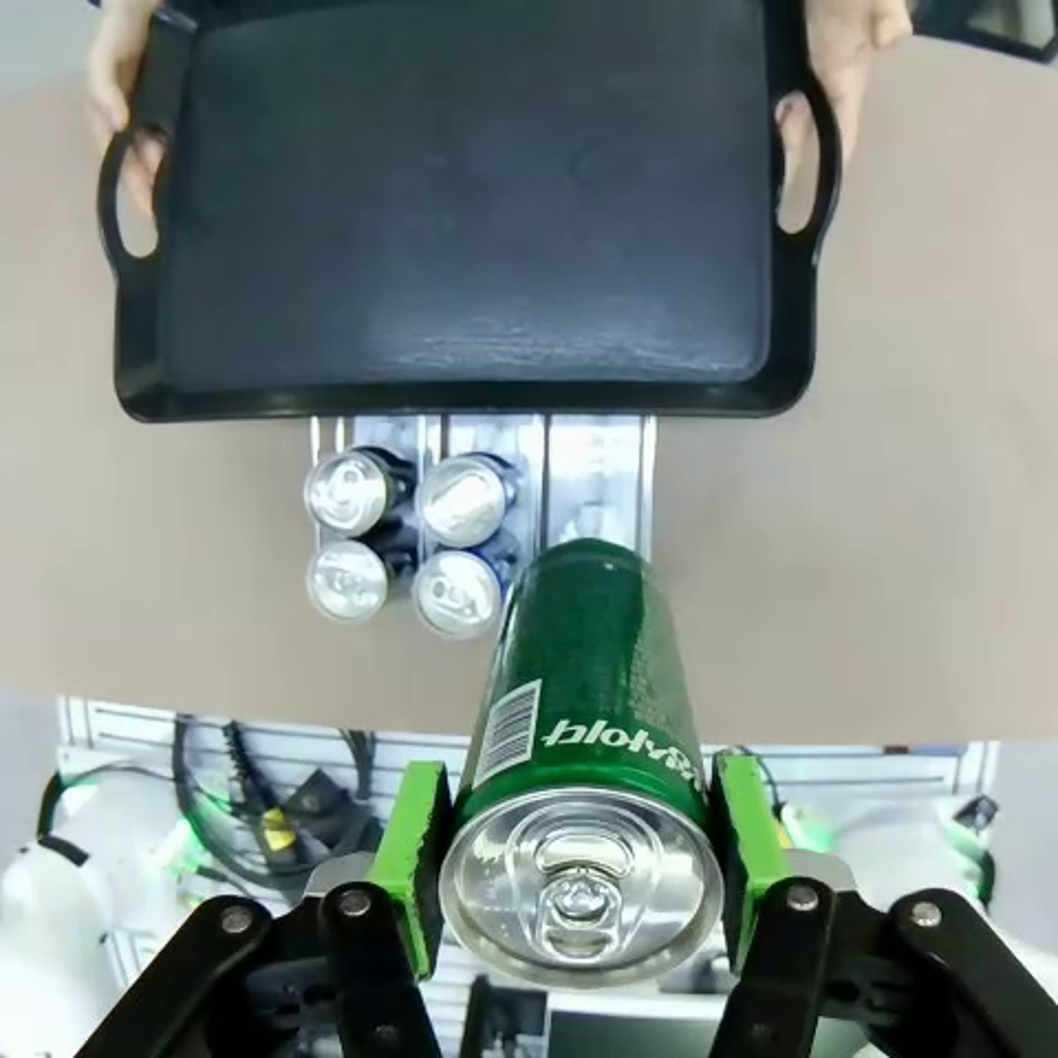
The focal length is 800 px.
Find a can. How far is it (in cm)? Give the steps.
Position in the image: (470, 490)
Opposite edges: (441, 542), (488, 455)
Apparent size = √((488 - 441)² + (542 - 455)²) = 99 px
True size ≈ 5.7 cm
Distance = focal length · true size / apparent size = 800 · 5.7 / 99 = 46.1 cm
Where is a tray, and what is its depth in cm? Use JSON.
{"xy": [430, 203], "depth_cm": 39.6}
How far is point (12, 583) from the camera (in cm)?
60.6
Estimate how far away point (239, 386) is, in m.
0.411
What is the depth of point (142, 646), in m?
0.613
